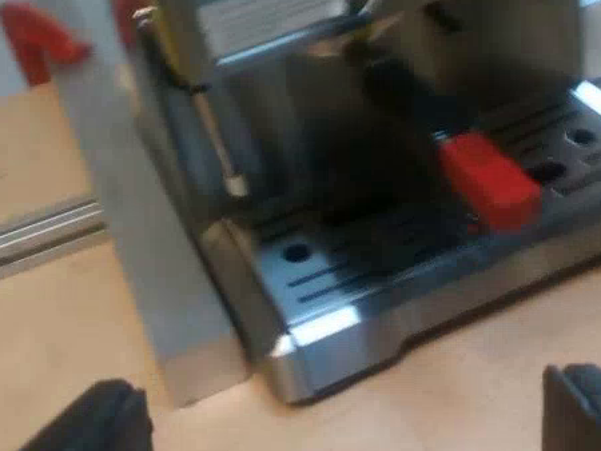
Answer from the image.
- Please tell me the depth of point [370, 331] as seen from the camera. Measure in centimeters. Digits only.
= 48.9
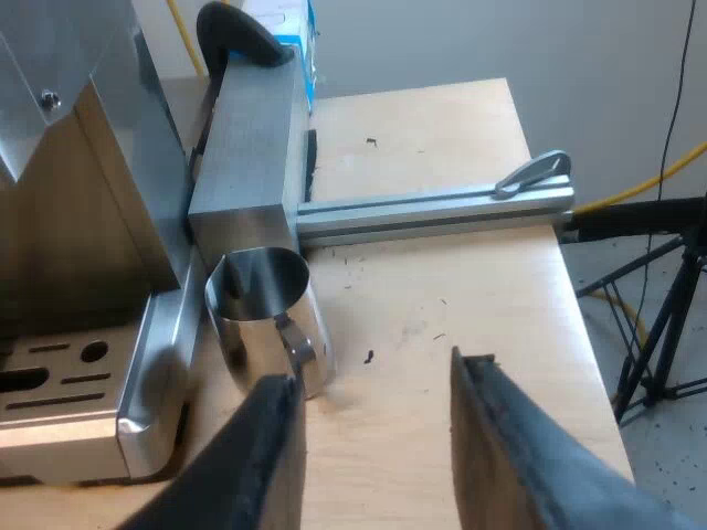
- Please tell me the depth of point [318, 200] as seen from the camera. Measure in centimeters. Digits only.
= 66.0
